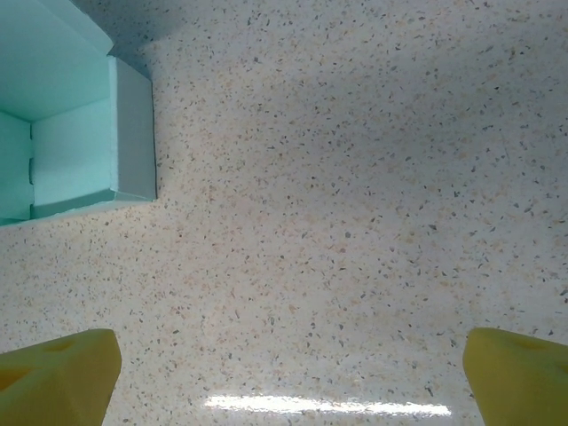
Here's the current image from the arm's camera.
- the depth at pixel (260, 216)?
A: 14.3 inches
B: 21.3 inches
C: 9.6 inches
D: 6.4 inches
- C
- Work out which of pixel (126, 53) and pixel (470, 276) is closer to the camera.
A: pixel (126, 53)
B: pixel (470, 276)
- B
- Pixel (432, 320): more than 5 inches from the lens or not?
A: Yes
B: No
- A
- For this image, determine the depth of pixel (394, 43).
A: 4.6 inches
B: 2.5 inches
C: 16.1 inches
D: 8.6 inches
- D
- What is the distance between pixel (475, 83) and pixel (470, 276), measured point to point?
A: 7.9 inches
B: 4.4 inches
- B
- Q: distance between pixel (394, 43) and pixel (126, 53)?
A: 5.1 inches
B: 8.8 inches
C: 1.7 inches
D: 2.9 inches
- B
- i need the depth for pixel (475, 83)
A: 2.6 inches
B: 13.8 inches
C: 7.9 inches
D: 4.5 inches
- C
- What is the distance between pixel (479, 63) and pixel (260, 216), measured point to point?
A: 6.5 inches
B: 13.5 inches
C: 28.3 inches
- A
